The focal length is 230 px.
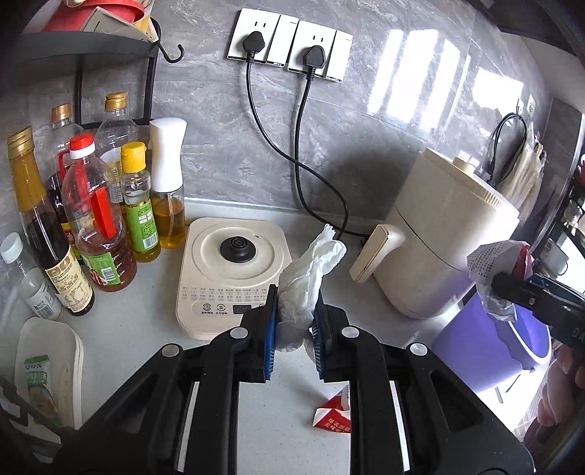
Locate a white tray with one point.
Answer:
(51, 341)

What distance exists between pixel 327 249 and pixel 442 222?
23.7cm

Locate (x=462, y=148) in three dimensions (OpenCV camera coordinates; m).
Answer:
(0.403, -0.203, 0.389)

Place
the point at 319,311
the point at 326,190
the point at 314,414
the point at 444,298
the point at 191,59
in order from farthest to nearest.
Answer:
the point at 326,190 > the point at 444,298 > the point at 191,59 > the point at 314,414 > the point at 319,311

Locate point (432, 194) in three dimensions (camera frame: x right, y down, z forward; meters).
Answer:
(0.203, -0.057, 0.276)

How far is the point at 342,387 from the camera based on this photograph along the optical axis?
9.12 inches

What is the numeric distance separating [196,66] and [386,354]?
38.1 cm

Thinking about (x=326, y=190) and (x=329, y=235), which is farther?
(x=326, y=190)

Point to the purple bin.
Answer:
(490,346)

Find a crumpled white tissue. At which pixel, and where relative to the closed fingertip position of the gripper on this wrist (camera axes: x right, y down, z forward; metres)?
[307,277], offset (0.008, -0.014, -0.023)

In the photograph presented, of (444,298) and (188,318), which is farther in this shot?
(444,298)

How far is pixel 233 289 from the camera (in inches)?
11.26

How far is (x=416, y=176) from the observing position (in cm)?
31.2

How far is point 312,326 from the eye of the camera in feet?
0.33

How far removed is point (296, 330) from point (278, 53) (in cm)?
33.5

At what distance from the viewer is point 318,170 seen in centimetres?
38.9

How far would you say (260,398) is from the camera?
0.667 ft

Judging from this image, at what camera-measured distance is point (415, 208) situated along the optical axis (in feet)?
1.01

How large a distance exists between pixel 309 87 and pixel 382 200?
281 millimetres

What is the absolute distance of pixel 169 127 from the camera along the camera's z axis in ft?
0.76
